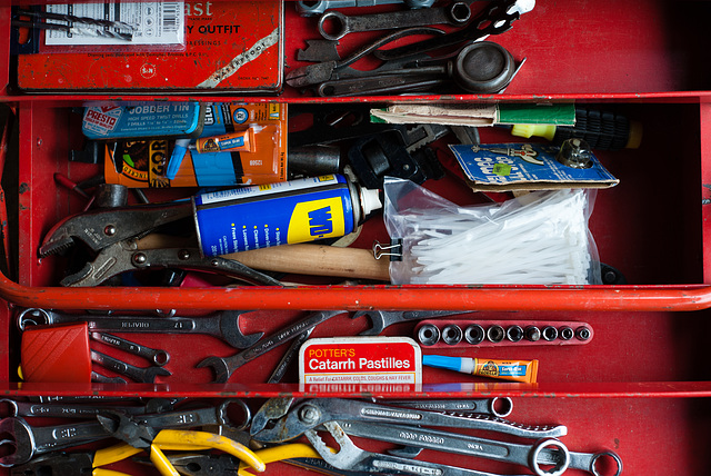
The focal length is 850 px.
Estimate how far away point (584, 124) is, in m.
0.67
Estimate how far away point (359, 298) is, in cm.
62.5
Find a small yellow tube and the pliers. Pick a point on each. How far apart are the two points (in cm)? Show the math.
Small yellow tube: pixel (488, 367), depth ≈ 66.9 cm
Pliers: pixel (126, 249), depth ≈ 66.1 cm
Difference in the image plane ≈ 29.9 cm
Depth difference = 66.9 - 66.1 = 0.8 cm
Straight-line distance = √(difference in the image plane² + depth difference²) = √(29.9² + 0.8²) = 29.9 cm
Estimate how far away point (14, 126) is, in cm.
66.2
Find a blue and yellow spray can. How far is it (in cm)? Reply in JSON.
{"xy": [280, 212], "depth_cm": 64.7}
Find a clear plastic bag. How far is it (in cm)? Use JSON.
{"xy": [491, 239], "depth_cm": 67.0}
